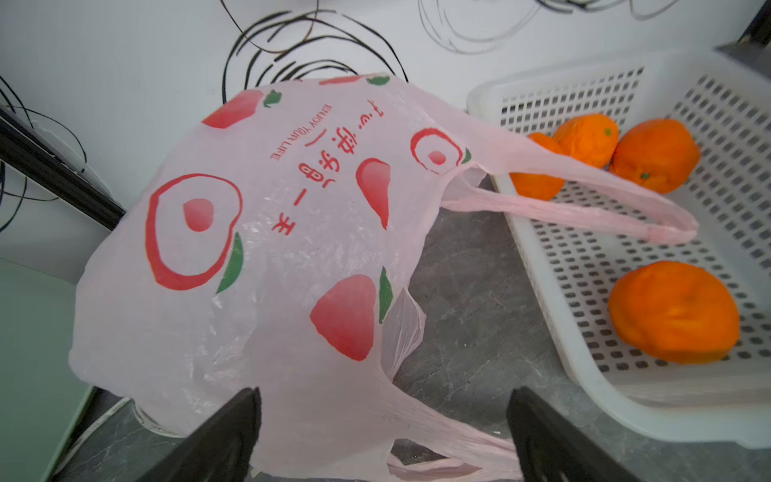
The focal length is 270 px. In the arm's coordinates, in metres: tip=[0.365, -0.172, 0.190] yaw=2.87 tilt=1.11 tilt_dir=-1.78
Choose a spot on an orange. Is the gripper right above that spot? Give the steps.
Orange: pixel (670, 305)
Going straight down, the gripper lands at: (403, 423)
Offset right in the image ≈ 0.203 m
Offset up in the image ≈ 0.067 m
Image right, in the arm's axes = (cos(yaw), sin(yaw)) = (cos(2.87), sin(2.87)) = (-0.963, 0.268)
Image up, in the arm's axes = (-sin(yaw), cos(yaw)) = (-0.268, -0.963)
Move = offset right × image right + offset up × image up = 0.203 × (-0.963, 0.268) + 0.067 × (-0.268, -0.963) = (-0.213, -0.010) m
Target = tip + move = (0.365, -0.172) + (-0.213, -0.010) = (0.152, -0.182) m
Distance to move = √((-0.213)² + (-0.010)²) = 0.213 m
Lined up (within 0.02 m)? 0.213 ≥ 0.02, so no
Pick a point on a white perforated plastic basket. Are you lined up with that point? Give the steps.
White perforated plastic basket: pixel (555, 250)
Going straight down, the gripper lands at: (403, 423)
Offset right in the image ≈ 0.181 m
Offset up in the image ≈ 0.163 m
Image right, in the arm's axes = (cos(yaw), sin(yaw)) = (cos(2.87), sin(2.87)) = (-0.963, 0.268)
Image up, in the arm's axes = (-sin(yaw), cos(yaw)) = (-0.268, -0.963)
Move = offset right × image right + offset up × image up = 0.181 × (-0.963, 0.268) + 0.163 × (-0.268, -0.963) = (-0.218, -0.108) m
Target = tip + move = (0.365, -0.172) + (-0.218, -0.108) = (0.147, -0.280) m
Distance to move = √((-0.218)² + (-0.108)²) = 0.243 m
Lined up (within 0.02 m)? 0.243 ≥ 0.02, so no
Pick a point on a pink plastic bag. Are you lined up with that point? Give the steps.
Pink plastic bag: pixel (245, 282)
Going straight down, the gripper lands at: (403, 423)
Offset right in the image ≈ -0.077 m
Offset up in the image ≈ 0.056 m
Image right, in the arm's axes = (cos(yaw), sin(yaw)) = (cos(2.87), sin(2.87)) = (-0.963, 0.268)
Image up, in the arm's axes = (-sin(yaw), cos(yaw)) = (-0.268, -0.963)
Move = offset right × image right + offset up × image up = -0.077 × (-0.963, 0.268) + 0.056 × (-0.268, -0.963) = (0.059, -0.075) m
Target = tip + move = (0.365, -0.172) + (0.059, -0.075) = (0.424, -0.247) m
Distance to move = √(0.059² + (-0.075)²) = 0.095 m
Lined up (within 0.02 m)? 0.095 ≥ 0.02, so no
